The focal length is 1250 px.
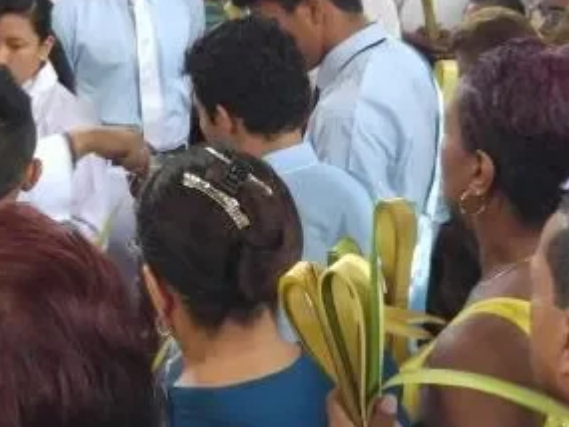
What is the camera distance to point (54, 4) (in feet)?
12.1

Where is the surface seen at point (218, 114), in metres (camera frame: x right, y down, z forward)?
(-0.11, -0.17, 2.19)

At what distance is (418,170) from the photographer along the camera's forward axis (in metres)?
2.65

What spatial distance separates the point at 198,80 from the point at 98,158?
0.55 meters

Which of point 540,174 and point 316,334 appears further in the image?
point 540,174

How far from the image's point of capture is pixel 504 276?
1706mm

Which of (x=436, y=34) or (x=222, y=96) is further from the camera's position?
(x=436, y=34)

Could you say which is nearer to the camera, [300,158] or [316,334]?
[316,334]

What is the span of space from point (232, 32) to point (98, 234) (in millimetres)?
497

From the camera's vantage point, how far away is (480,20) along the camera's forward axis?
8.98 ft

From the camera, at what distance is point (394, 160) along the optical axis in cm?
260

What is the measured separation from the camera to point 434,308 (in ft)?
8.04

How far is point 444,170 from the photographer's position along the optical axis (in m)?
1.86

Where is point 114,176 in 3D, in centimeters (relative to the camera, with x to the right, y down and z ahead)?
(-36, -8, 269)

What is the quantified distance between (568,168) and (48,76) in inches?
62.3

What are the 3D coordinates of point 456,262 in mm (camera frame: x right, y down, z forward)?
(314, 88, 2445)

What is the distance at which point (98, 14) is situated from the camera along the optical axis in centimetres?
364

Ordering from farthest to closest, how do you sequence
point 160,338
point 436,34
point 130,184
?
1. point 436,34
2. point 130,184
3. point 160,338

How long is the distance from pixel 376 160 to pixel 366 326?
1.20 metres

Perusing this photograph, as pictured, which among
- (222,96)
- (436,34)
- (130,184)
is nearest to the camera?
(222,96)

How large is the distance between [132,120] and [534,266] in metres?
2.49

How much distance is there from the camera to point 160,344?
5.58 feet

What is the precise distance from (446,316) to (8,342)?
1431 mm
